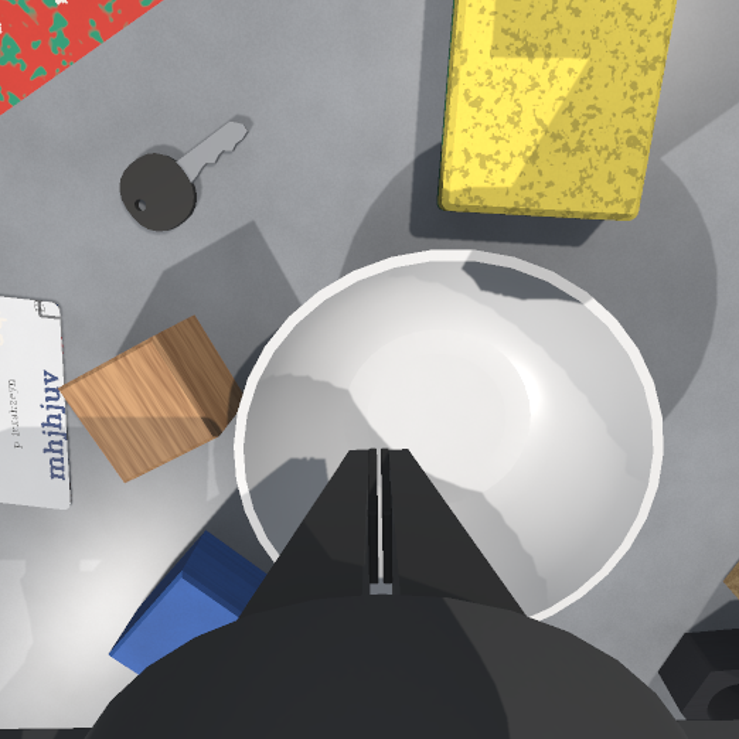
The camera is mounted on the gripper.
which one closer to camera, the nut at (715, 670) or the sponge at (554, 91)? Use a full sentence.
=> Weighing the nut at (715, 670) against the sponge at (554, 91) for camera distance, the nearer is the sponge.
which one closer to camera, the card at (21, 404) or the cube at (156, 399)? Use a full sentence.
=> Weighing the card at (21, 404) against the cube at (156, 399) for camera distance, the nearer is the cube.
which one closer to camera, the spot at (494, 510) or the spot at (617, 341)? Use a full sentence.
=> Weighing the spot at (494, 510) against the spot at (617, 341) for camera distance, the nearer is the spot at (617, 341).
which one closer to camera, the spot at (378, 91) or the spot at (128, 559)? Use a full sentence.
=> Weighing the spot at (378, 91) against the spot at (128, 559) for camera distance, the nearer is the spot at (378, 91).
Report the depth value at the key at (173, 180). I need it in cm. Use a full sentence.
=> Judging by eye, the key at (173, 180) is 18.5 centimeters from the camera.
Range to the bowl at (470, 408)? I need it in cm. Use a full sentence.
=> The camera sees the bowl at (470, 408) at a depth of 20.2 centimeters.
